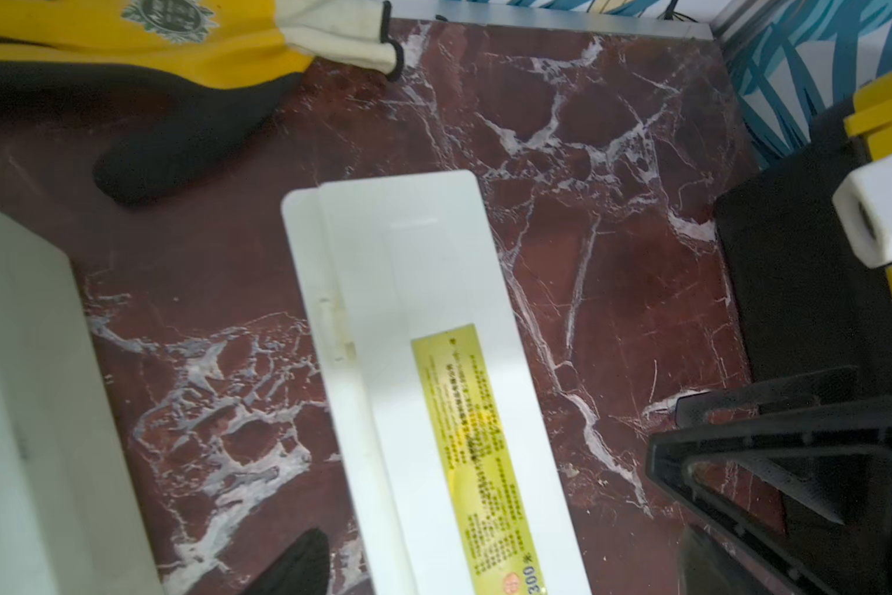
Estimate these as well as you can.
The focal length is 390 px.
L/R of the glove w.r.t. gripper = left
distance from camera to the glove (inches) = 8.8
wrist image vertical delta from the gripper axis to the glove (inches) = up: 4.8
